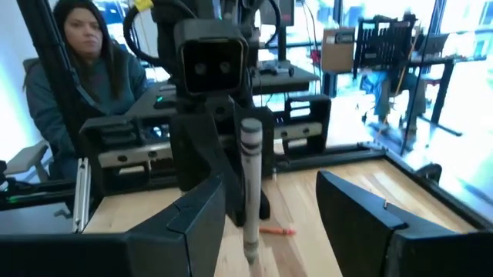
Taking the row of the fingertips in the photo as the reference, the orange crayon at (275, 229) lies below it.
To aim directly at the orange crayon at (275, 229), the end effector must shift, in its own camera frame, down.
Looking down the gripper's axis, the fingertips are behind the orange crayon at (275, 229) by 0.28 m.
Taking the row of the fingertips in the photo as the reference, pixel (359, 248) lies below it.
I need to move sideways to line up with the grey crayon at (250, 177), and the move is 0.01 m to the left.
